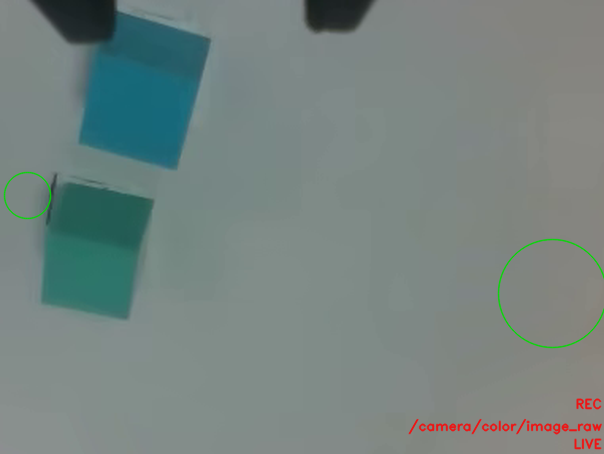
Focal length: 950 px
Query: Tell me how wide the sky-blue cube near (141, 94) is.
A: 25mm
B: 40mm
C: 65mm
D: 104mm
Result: B
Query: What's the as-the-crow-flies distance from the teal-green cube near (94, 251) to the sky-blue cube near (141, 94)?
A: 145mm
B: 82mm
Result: B
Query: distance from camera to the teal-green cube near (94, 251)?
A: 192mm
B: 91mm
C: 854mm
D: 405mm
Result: D
